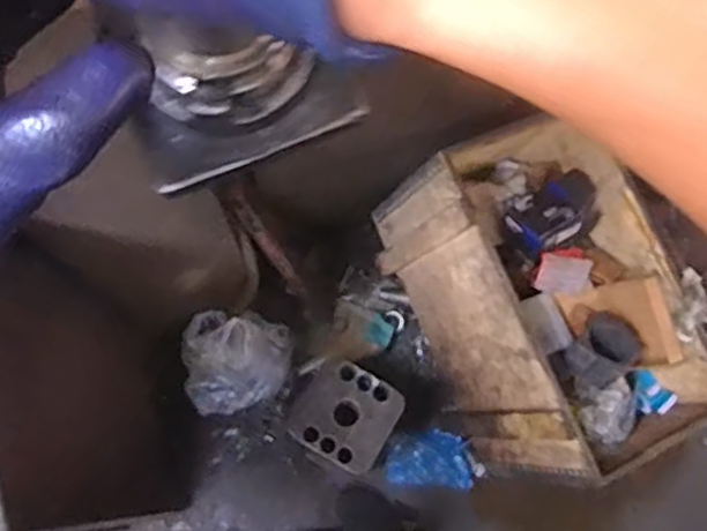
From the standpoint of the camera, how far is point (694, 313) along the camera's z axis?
3.717 feet

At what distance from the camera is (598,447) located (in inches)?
43.10

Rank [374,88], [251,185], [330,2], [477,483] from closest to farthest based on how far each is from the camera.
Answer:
[330,2] → [251,185] → [374,88] → [477,483]

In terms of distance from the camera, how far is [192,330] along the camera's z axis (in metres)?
1.343

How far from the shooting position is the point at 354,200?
1.422 meters

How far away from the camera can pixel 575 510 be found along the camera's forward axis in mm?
1399

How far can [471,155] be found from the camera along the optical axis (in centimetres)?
131.1

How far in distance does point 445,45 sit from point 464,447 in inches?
50.53

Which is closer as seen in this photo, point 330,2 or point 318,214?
point 330,2

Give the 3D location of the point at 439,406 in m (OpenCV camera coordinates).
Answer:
(0.163, 0.268, 1.409)

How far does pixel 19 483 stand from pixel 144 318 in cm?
36.0

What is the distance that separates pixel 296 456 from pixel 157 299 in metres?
0.402

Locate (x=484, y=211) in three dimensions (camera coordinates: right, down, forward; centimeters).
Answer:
(21.6, -8.8, 122.1)

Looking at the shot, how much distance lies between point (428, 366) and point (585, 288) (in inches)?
14.34

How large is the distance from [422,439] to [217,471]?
39.2 centimetres

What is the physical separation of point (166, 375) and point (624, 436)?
2.614 ft

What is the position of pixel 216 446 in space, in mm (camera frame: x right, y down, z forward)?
(-260, 343, 1408)

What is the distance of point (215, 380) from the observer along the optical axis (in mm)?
1394

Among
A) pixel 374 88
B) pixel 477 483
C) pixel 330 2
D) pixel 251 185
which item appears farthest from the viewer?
pixel 477 483

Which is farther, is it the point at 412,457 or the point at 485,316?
the point at 412,457

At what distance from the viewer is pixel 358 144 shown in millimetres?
1330

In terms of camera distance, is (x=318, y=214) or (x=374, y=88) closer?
(x=374, y=88)

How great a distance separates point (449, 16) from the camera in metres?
0.194
